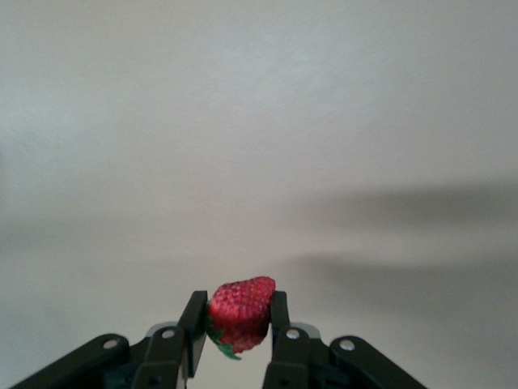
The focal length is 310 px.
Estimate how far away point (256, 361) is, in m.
0.274
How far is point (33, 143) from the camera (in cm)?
32.4
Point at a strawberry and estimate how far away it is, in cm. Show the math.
Pixel: (238, 308)
Opposite edges: (231, 357), (243, 281)
Size in pixels = sqrt((243 - 231)^2 + (357 - 281)^2) = 77 px
Actual size: about 3.3 cm
Depth = focal length * actual size / size in pixels = 310 * 3.3 / 77 = 13.3 cm
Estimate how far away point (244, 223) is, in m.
0.268
